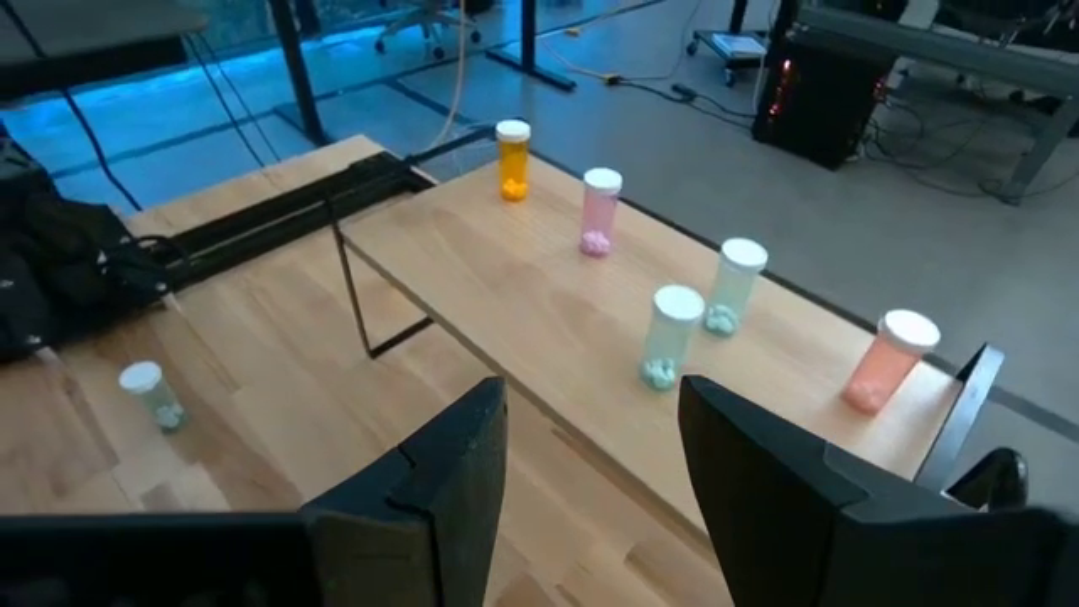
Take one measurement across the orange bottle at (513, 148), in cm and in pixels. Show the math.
Physical size ≈ 6.6 cm
Endpoints: (513, 120), (513, 201)
Apparent size = 201 − 120 = 81 px
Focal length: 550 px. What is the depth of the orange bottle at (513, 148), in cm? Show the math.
Distance from the camera = focal length × physical size ÷ apparent size = 550 × 6.6 ÷ 81 = 44.8 cm
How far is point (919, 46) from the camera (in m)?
2.46
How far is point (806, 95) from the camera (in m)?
2.54
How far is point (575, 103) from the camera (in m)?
3.05
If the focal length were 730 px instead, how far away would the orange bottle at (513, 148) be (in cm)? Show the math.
Distance from the camera = focal length × physical size ÷ apparent size = 730 × 6.6 ÷ 81 = 59.5 cm
